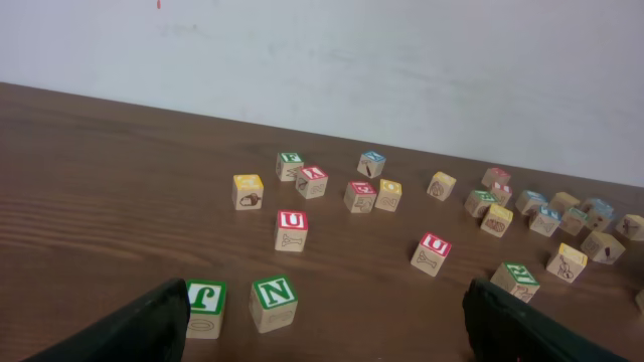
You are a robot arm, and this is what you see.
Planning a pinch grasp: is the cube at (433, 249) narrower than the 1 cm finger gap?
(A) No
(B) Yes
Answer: (A) No
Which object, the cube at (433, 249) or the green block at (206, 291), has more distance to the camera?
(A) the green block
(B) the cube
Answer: (B) the cube
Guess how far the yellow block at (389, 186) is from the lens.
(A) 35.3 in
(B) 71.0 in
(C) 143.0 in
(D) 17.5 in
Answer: (D) 17.5 in
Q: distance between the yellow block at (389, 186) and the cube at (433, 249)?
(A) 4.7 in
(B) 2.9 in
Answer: (A) 4.7 in
